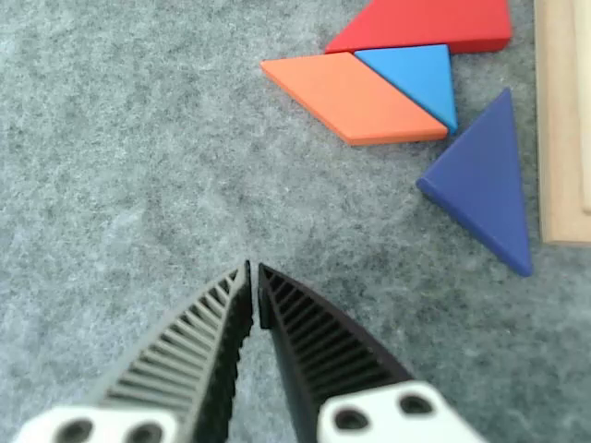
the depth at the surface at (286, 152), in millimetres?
157 millimetres

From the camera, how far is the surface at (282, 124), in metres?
0.160 metres

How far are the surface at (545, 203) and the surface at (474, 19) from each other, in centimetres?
7.1 centimetres

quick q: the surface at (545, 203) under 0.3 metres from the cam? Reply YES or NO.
YES

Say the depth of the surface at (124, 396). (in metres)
0.080 metres

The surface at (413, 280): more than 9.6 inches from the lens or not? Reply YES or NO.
NO

